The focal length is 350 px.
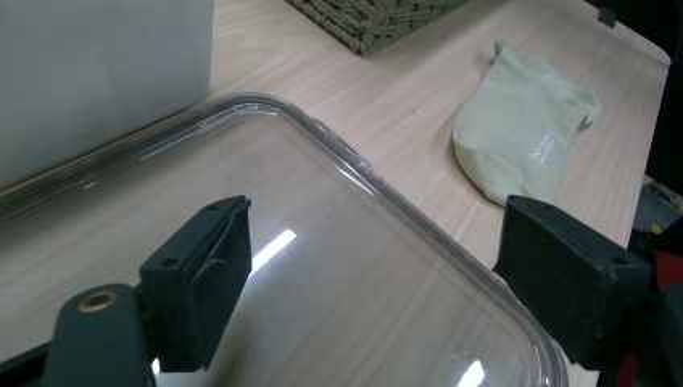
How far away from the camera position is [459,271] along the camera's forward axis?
16.4 cm

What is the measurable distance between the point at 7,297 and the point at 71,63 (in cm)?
7.7

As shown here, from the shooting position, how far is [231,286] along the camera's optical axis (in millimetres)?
84

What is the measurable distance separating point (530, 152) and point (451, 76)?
0.256ft

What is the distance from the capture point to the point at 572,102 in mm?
275

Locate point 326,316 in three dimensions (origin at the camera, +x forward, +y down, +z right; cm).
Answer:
(13.5, 4.8, -0.6)

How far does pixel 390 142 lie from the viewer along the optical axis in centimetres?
20.0

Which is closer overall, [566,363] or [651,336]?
[651,336]

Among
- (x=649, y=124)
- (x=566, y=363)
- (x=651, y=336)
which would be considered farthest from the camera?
(x=649, y=124)

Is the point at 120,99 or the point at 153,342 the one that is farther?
the point at 120,99

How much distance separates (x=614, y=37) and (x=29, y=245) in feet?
1.771

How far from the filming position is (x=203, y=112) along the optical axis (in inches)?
6.73

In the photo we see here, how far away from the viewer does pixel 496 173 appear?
199 millimetres

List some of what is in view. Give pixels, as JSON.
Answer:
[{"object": "clear tray", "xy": [387, 200]}]

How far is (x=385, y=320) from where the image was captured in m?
0.141

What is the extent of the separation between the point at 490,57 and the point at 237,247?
280 millimetres

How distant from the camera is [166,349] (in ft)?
0.219

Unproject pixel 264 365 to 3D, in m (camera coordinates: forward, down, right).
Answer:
(0.121, 0.059, -0.027)
